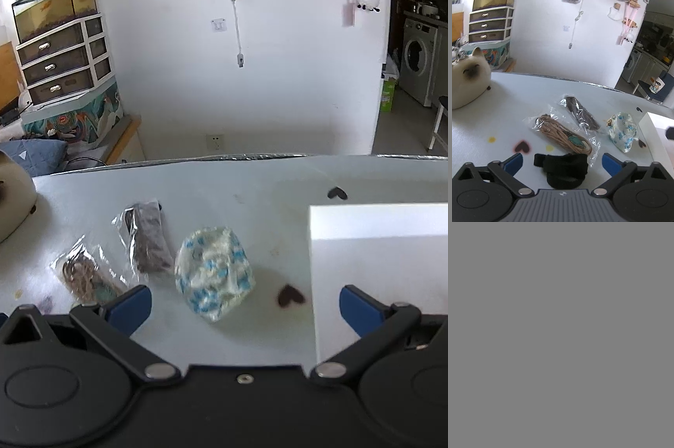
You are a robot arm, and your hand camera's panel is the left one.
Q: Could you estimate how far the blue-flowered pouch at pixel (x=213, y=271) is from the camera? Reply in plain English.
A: The estimated depth of the blue-flowered pouch at pixel (x=213, y=271) from the camera is 0.262 meters.
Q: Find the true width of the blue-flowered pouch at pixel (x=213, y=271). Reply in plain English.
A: The blue-flowered pouch at pixel (x=213, y=271) measures 0.074 meters across.
